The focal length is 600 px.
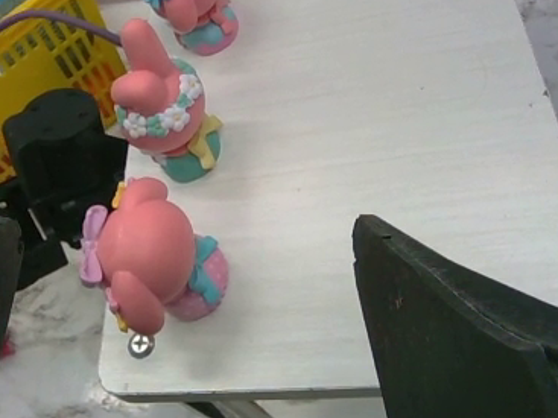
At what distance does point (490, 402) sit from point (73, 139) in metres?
0.37

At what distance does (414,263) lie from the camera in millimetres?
112

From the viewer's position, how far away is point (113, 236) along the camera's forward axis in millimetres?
213

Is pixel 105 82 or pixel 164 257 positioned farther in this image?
pixel 105 82

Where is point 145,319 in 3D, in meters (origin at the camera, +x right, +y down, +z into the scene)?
(-0.048, 0.039, 0.214)

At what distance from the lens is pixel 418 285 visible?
107mm

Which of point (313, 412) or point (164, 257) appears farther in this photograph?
point (313, 412)

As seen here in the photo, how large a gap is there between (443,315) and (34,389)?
0.64m

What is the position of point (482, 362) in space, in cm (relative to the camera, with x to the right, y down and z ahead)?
(2.7, 2.0, 8.5)

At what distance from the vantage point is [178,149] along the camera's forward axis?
10.62 inches

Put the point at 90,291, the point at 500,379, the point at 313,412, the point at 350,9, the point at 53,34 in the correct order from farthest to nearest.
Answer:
the point at 90,291 > the point at 53,34 > the point at 313,412 > the point at 350,9 > the point at 500,379

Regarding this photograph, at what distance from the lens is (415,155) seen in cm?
26.6

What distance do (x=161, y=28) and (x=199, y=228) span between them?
138mm

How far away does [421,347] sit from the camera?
108 mm

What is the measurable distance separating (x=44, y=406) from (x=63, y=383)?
2.9cm

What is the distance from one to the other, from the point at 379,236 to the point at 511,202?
13.5 cm

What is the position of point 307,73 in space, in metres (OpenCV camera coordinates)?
(0.014, -0.069, 0.303)

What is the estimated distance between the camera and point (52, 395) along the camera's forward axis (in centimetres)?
62.8

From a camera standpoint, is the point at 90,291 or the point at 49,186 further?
the point at 90,291

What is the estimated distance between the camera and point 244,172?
0.927 feet

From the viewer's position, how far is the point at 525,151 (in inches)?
10.08

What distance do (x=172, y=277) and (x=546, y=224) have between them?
5.62 inches

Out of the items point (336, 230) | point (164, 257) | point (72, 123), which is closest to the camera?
point (164, 257)
